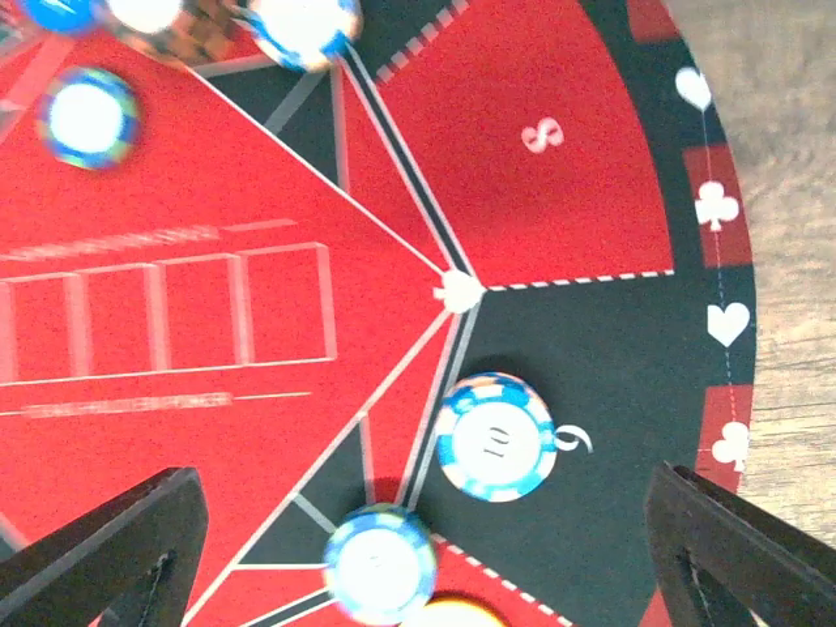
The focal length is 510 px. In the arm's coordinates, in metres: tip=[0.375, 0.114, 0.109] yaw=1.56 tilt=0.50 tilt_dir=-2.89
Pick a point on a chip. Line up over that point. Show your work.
Chip: at (494, 427)
Where the gripper would land: (456, 424)
Gap right in the image ≈ 0.013 m
Gap up in the image ≈ -0.001 m
Image right, in the arm's axes = (cos(yaw), sin(yaw)) = (cos(1.56), sin(1.56)) = (0.011, 1.000)
Image up, in the arm's axes = (-sin(yaw), cos(yaw)) = (-1.000, 0.011)
Move = gap right * image right + gap up * image up = 0.013 * (0.011, 1.000) + (-0.001) * (-1.000, 0.011) = (0.001, 0.013) m
Goal = tip + move = (0.375, 0.114) + (0.001, 0.013) = (0.376, 0.127) m
Distance to move = sqrt(0.001^2 + 0.013^2) = 0.013 m
Lined up to begin with (within 0.02 m)? 0.013 < 0.02, so yes
